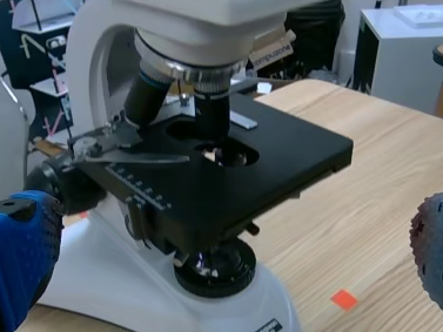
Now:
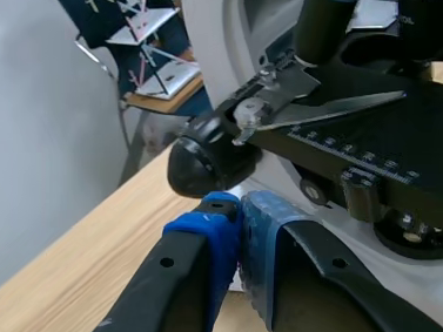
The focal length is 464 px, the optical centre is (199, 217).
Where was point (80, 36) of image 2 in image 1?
[6, 74]
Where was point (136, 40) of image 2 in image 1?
[57, 92]
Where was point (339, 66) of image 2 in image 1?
[161, 135]
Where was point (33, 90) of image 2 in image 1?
out of view
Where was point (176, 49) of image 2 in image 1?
hidden
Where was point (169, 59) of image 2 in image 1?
hidden
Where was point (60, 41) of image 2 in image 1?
out of view
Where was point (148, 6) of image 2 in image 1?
hidden
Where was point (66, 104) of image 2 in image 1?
out of view
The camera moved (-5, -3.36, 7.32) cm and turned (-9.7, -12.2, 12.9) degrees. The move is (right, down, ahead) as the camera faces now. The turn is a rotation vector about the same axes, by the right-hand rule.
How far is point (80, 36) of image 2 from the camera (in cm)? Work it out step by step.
In image 1: (6, 74)
Lens distortion: small
Without the rotation = (6, 74) rotated by (9.7, 12.2, -12.9) degrees = (71, 33)
Disparity in x = 71 − 80 = -9 px, too small to triangulate
Depth by eye ≈ 127.8 cm
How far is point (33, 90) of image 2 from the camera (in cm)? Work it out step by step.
In image 1: out of view, so can't triangulate
Depth by eye ≈ 129.0 cm
